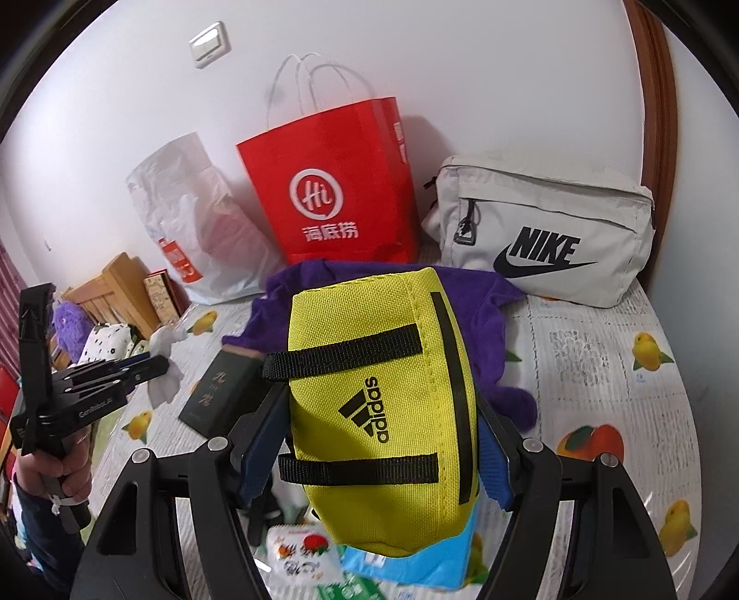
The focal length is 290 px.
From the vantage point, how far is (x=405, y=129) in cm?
39.7

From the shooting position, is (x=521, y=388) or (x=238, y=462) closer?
(x=238, y=462)

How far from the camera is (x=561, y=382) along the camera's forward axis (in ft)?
0.84

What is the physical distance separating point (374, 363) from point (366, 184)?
0.32 metres

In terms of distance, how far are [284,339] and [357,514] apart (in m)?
0.33

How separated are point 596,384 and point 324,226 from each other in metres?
0.43

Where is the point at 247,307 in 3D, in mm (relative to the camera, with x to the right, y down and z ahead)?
(-238, -13, 491)

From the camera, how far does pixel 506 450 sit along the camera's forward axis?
0.07 metres

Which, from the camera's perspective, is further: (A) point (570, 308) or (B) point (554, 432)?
(A) point (570, 308)

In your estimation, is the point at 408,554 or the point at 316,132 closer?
the point at 408,554

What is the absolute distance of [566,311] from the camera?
1.071 feet

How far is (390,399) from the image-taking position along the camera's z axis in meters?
0.10

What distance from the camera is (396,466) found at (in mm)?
90

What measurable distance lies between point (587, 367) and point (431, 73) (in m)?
0.47

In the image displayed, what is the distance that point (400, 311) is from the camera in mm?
101

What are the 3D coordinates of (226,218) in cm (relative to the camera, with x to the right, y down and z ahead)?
(-25.5, -16.4, 42.0)

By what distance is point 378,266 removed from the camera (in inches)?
16.86

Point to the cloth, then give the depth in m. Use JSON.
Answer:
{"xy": [166, 383], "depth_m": 0.193}
